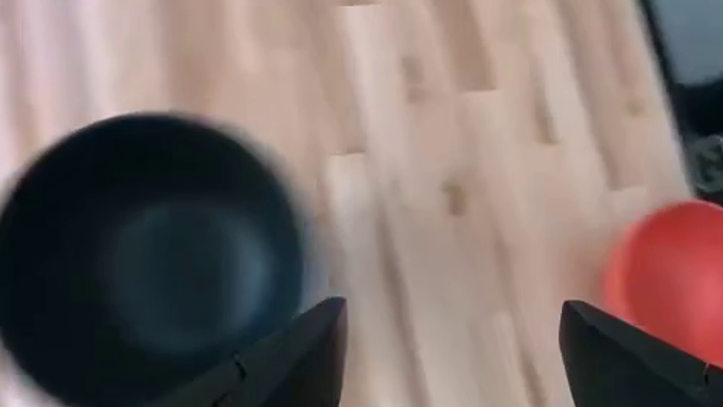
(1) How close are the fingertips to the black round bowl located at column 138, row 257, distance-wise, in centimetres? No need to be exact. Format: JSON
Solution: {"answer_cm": 32}
